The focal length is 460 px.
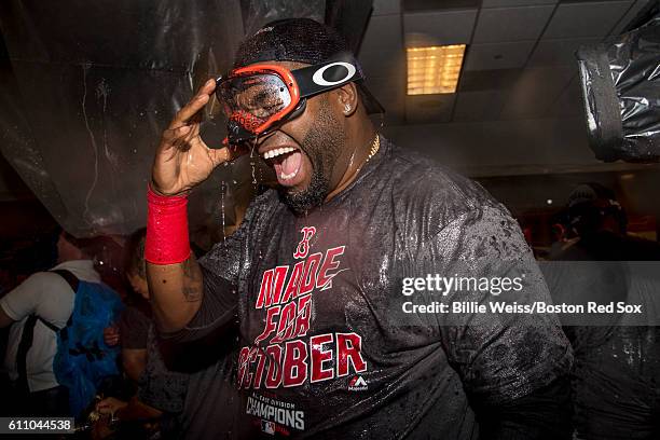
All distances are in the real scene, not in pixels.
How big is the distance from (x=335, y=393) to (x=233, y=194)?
1772 millimetres

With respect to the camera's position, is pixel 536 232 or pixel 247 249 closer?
pixel 247 249

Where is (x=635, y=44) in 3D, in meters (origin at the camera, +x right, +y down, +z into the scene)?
(0.87, -0.50, 1.30)

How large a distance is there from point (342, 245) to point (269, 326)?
46 cm

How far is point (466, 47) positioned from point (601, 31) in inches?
70.7

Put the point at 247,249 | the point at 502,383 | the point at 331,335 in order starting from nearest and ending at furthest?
the point at 502,383
the point at 331,335
the point at 247,249

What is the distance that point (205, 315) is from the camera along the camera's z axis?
6.77 ft

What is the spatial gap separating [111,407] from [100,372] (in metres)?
0.71

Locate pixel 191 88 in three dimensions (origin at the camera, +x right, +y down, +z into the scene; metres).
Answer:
(-0.80, -0.76, 2.65)

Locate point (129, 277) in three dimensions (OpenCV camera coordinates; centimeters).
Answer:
(-149, 43, 342)

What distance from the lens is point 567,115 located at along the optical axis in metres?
9.59

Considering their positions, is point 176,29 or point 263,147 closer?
point 263,147

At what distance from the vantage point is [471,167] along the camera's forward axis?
10195mm

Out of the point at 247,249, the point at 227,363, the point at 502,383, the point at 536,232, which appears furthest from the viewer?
the point at 536,232

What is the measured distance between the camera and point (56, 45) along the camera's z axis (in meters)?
2.40

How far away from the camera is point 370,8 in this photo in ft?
8.99

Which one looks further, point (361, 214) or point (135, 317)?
point (135, 317)

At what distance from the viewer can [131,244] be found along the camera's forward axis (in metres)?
3.34

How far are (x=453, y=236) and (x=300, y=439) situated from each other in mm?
913

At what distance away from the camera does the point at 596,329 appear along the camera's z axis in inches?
122

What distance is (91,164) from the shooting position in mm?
2713

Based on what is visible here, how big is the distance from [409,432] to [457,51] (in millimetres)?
6326

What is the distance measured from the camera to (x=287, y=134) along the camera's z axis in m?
1.83
